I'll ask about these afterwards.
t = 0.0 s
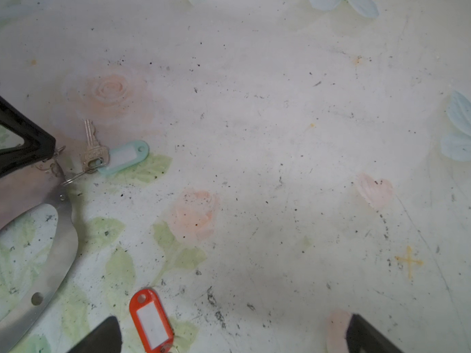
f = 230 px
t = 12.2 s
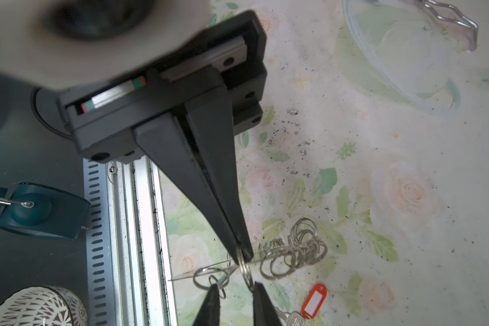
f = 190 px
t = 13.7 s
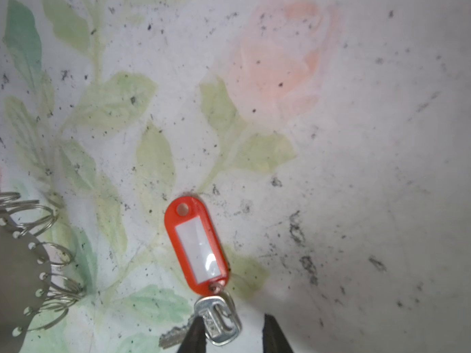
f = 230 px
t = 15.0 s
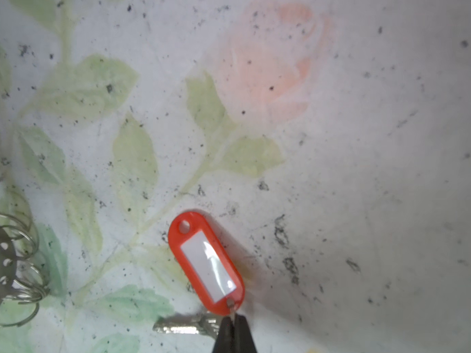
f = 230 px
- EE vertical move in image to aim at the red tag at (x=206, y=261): up
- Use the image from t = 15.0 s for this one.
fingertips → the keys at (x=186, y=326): 4.0 centimetres
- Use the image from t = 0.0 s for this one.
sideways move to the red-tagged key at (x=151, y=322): left 6.3 centimetres
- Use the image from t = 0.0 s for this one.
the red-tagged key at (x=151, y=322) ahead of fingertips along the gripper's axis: 5.8 centimetres
